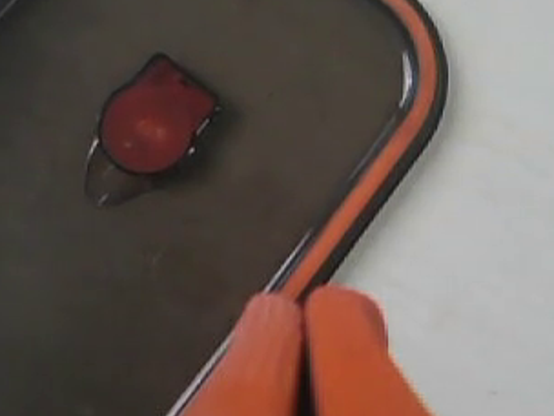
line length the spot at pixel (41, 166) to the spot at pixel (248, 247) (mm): 75
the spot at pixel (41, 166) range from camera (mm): 305
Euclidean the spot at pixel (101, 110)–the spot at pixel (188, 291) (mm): 68
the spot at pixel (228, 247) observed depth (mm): 305
